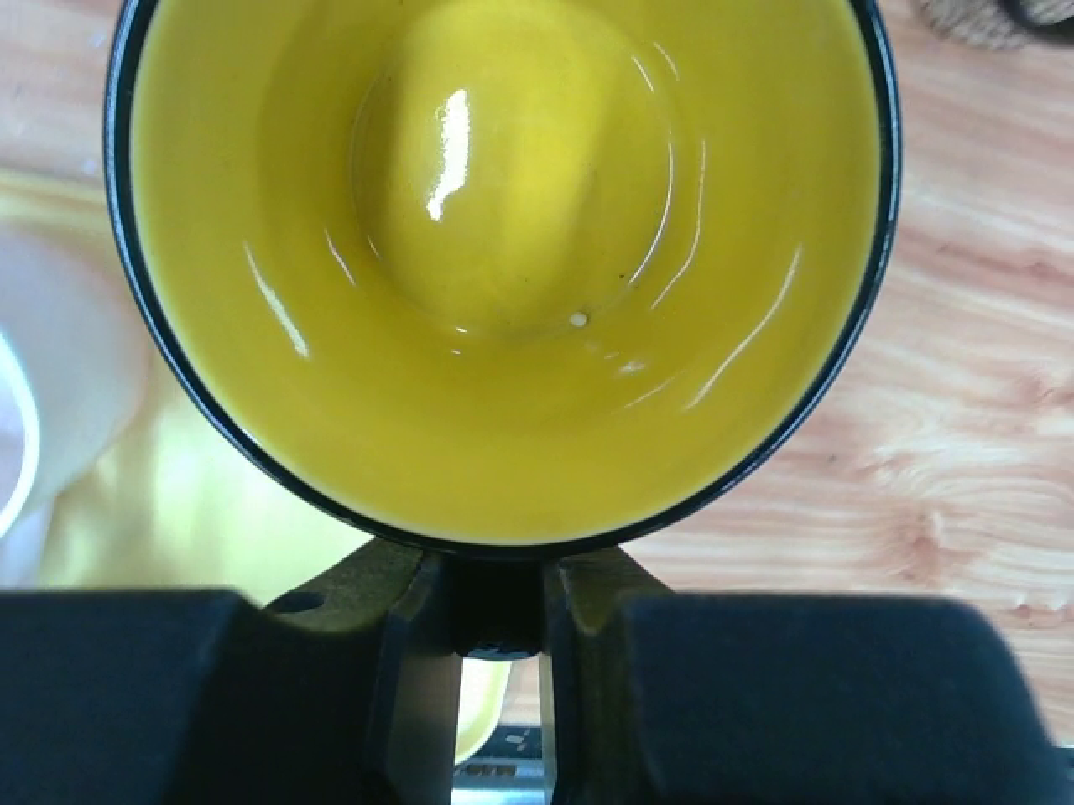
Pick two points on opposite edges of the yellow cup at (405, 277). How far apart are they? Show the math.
Actual size ≈ 8.9 cm
Edges: (130, 277), (880, 277)
Apparent size = 880 - 130 = 750 px
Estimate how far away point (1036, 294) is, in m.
0.31
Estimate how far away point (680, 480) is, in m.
0.09
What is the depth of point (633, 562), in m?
0.09
